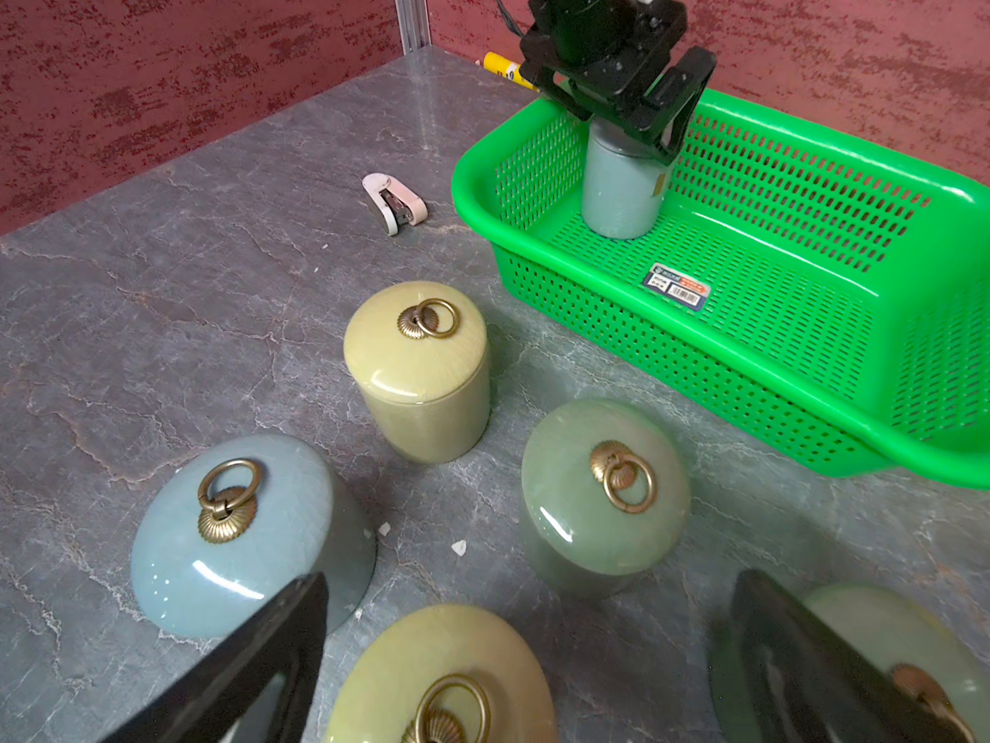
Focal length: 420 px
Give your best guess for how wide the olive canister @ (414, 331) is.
7.1 centimetres
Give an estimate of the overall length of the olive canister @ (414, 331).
10.9 centimetres
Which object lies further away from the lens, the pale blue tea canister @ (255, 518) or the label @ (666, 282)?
The label
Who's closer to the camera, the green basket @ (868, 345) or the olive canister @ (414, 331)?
The olive canister
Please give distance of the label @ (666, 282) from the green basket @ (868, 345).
17.0 centimetres
